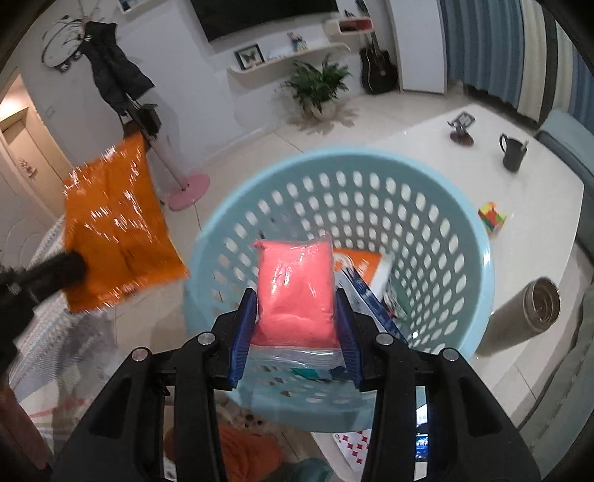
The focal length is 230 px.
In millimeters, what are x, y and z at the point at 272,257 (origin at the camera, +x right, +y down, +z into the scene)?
(-12, 8, 114)

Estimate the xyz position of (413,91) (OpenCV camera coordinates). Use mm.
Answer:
(1171, -1490, 1691)

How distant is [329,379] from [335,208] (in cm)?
21.7

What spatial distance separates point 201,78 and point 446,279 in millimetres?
1768

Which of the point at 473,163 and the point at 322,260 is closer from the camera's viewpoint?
the point at 322,260

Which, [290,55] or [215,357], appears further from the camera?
[290,55]

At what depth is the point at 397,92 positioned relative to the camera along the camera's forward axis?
1732mm

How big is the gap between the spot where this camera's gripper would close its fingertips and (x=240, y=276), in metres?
0.142

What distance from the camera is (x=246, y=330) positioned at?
89 millimetres

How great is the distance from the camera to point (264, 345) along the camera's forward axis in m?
0.103

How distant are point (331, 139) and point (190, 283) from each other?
1.497 metres

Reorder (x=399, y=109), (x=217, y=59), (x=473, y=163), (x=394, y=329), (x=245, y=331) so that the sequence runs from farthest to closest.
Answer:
(x=399, y=109) > (x=217, y=59) > (x=473, y=163) > (x=394, y=329) > (x=245, y=331)

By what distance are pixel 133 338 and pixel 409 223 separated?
1.386 metres

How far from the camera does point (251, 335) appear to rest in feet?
0.310

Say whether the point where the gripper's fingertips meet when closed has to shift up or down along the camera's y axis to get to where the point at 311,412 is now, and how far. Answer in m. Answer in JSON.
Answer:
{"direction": "down", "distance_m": 0.065}

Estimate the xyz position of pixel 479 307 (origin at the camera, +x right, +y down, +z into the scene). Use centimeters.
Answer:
(12.0, 4.4, 11.0)

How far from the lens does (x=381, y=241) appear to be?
31.4 centimetres

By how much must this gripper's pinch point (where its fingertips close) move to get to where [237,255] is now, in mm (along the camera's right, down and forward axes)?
(-68, -20, 127)

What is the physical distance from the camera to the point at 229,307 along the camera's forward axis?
222mm

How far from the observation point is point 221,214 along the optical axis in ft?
0.773

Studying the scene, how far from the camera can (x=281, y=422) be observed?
0.347ft

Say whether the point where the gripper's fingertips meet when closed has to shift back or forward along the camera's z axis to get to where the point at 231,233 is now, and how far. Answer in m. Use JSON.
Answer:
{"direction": "forward", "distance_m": 0.118}

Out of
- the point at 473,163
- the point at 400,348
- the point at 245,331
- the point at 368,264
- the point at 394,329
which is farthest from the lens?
the point at 473,163

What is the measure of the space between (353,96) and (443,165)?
5.756 feet

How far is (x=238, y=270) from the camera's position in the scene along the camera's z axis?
25.6 cm

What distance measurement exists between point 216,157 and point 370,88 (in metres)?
1.548

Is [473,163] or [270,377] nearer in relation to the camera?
[270,377]
